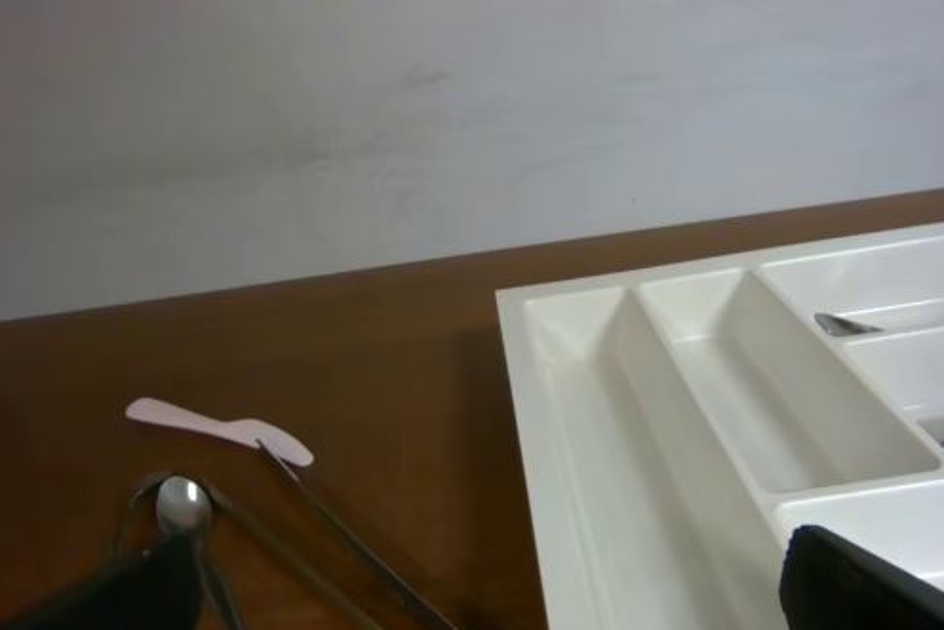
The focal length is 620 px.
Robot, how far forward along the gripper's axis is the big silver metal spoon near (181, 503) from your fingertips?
19.7 cm

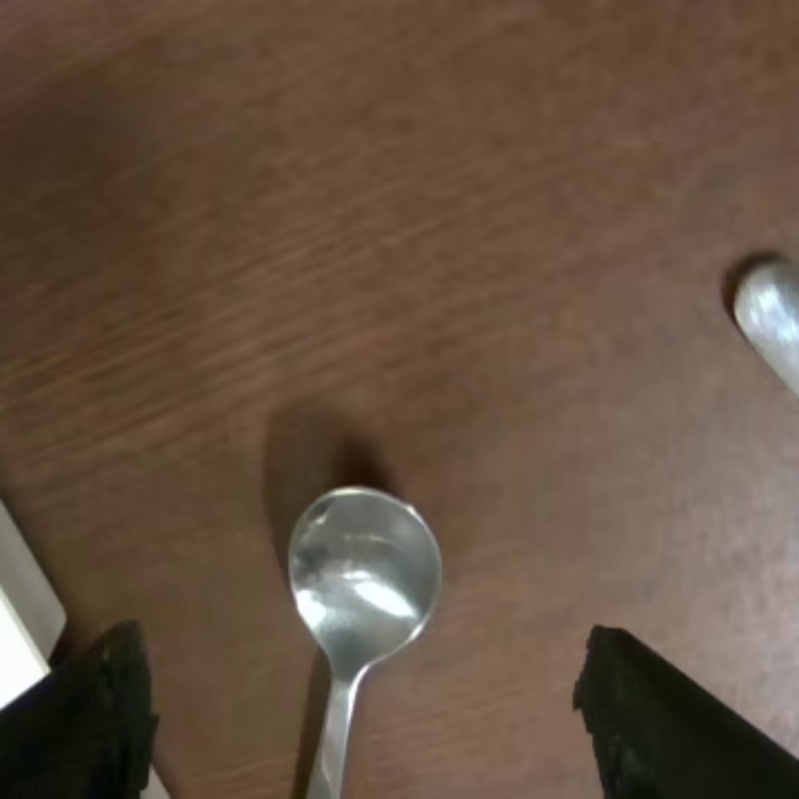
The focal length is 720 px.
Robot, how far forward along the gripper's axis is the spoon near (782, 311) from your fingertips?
9.6 cm

